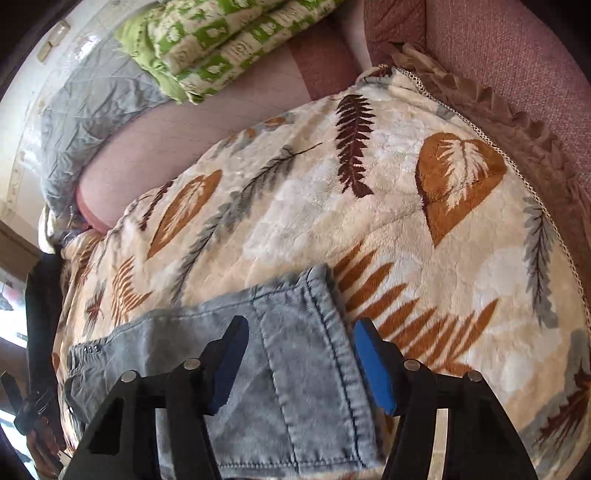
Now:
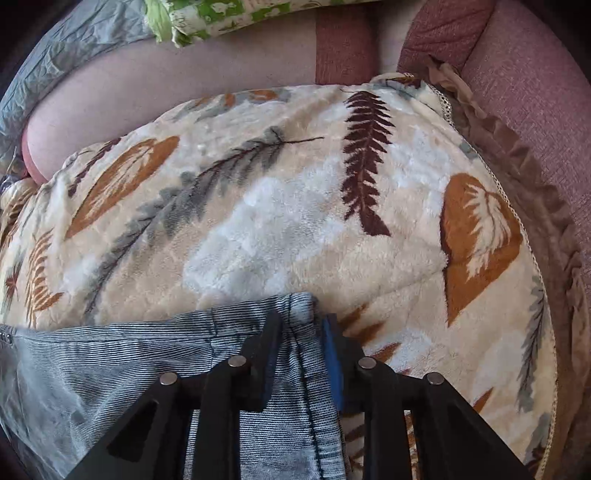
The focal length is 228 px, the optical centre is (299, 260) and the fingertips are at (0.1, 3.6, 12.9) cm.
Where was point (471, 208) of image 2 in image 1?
[444, 157]
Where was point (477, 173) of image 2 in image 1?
[453, 129]
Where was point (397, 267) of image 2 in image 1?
[379, 210]
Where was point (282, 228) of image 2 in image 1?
[301, 207]
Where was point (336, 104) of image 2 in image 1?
[328, 113]
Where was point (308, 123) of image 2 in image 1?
[310, 135]
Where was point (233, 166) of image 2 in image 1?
[263, 179]
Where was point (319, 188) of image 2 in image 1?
[322, 177]
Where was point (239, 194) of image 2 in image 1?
[271, 195]
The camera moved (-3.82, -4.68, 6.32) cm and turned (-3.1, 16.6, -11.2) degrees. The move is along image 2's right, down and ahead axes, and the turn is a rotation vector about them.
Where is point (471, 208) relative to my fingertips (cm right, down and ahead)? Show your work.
Same point in image 1: (444, 157)
Lens distortion: significant, but it mostly cancels in the depth
Without the rotation = (444, 157) rotated by (3.1, -16.6, 11.2) degrees = (382, 178)
Shift in x = 382 - 471 = -89 px
Pixels from centre = 382 - 299 = 83 px
Depth = (focal length × move right - pixels from centre × move ahead) / shift = (228 × (-3.82) - 83 × 6.32) / (-89) = (-870.96 - 524.56) / (-89) = -1395.52 / (-89) = 15.7 cm
Right of the camera ≈ 15.3 cm
Down from the camera ≈ -4.7 cm
From the fingertips = (right, down, depth) - fingertips = (15.3, -4.7, 15.7) - (0.1, 3.6, 12.9) = (15.2, -8.3, 2.8) cm
Is that point where the fingertips would close? no
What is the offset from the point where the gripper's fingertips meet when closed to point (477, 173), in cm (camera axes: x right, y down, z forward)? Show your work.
Same point in image 1: (453, 129)
Lens distortion: significant, but it mostly cancels in the depth
Without the rotation = (453, 129) rotated by (3.1, -16.6, 11.2) degrees = (393, 156)
Shift in x = 393 - 477 = -84 px
Pixels from centre = 393 - 299 = 94 px
Depth = (focal length × move right - pixels from centre × move ahead) / shift = (228 × (-3.82) - 94 × 6.32) / (-84) = (-870.96 - 594.08) / (-84) = -1465.04 / (-84) = 17.4 cm
Right of the camera ≈ 18.9 cm
Down from the camera ≈ -9.3 cm
From the fingertips = (right, down, depth) - fingertips = (18.9, -9.3, 17.4) - (0.1, 3.6, 12.9) = (18.8, -12.9, 4.5) cm
Is that point where the fingertips would close? no
